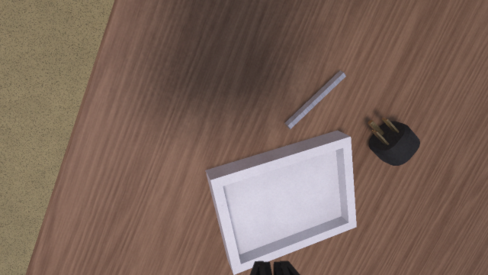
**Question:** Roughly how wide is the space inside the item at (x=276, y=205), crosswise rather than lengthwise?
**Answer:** About 3 in.

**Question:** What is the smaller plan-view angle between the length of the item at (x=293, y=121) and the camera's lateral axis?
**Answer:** About 40 deg.

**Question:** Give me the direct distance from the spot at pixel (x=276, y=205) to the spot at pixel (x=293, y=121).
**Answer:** About 3 in.

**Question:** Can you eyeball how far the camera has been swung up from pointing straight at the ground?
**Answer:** About 25 deg.

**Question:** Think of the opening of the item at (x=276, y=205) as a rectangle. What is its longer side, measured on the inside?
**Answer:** About 4 in.

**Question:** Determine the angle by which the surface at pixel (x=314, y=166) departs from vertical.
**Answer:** About 90 deg.

